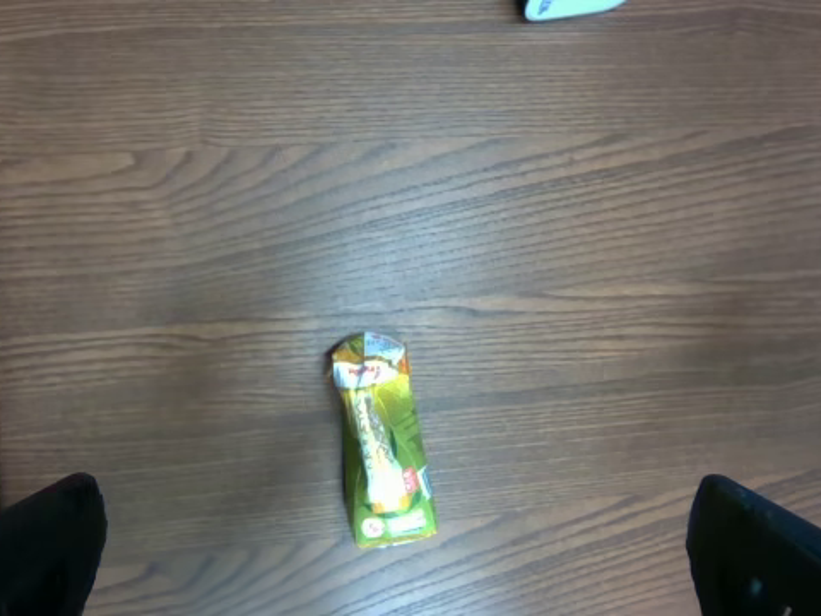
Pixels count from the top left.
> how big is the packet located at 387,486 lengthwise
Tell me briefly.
Measured end to end, the packet located at 387,486 is approximately 140 mm.
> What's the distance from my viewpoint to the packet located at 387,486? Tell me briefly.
Relative to the camera, the packet located at 387,486 sits at a depth of 356 mm.
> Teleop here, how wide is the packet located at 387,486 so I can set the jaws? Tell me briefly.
Side to side, the width of the packet located at 387,486 is about 50 mm.
